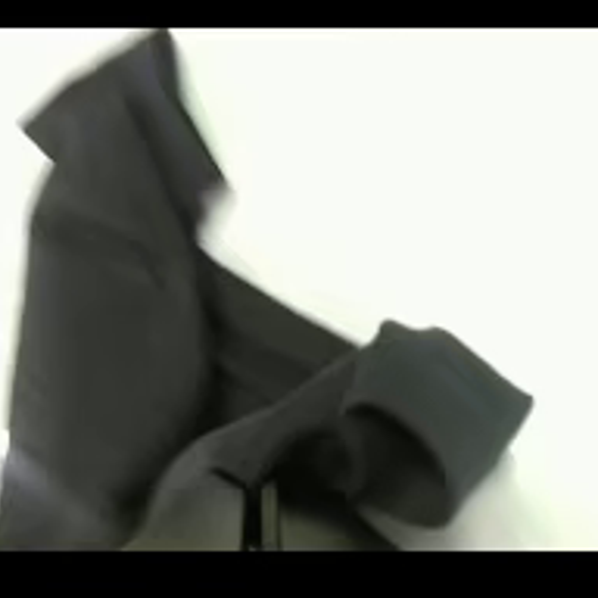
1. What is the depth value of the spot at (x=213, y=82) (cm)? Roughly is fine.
31 cm.
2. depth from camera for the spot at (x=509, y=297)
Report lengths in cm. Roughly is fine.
25 cm.
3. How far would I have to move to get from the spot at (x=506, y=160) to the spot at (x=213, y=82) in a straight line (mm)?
133 mm.
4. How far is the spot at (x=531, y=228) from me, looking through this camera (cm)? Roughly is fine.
24 cm.
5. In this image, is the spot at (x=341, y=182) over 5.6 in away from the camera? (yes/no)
Yes.
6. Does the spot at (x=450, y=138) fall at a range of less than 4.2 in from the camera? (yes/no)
No.
